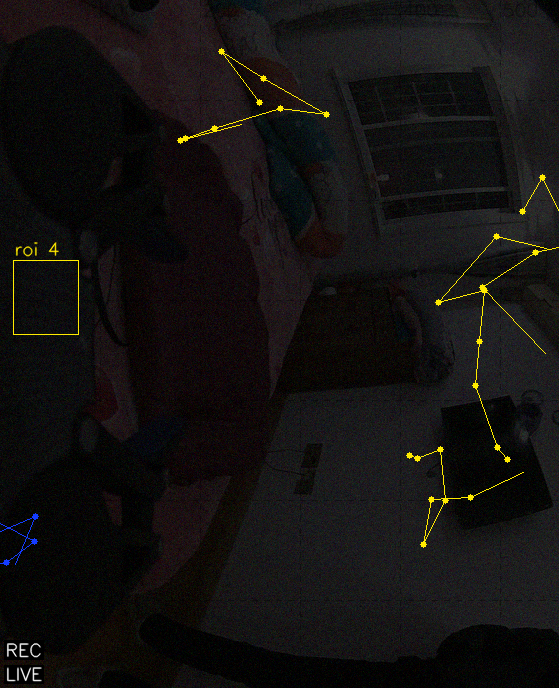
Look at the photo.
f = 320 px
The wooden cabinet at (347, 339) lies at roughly 1.74m from the camera.
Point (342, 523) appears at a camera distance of 1.06m.
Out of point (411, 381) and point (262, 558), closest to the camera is point (262, 558).
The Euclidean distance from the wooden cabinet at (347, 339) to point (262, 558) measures 1.21m.
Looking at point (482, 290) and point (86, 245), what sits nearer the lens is point (86, 245).
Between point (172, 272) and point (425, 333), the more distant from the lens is point (425, 333).
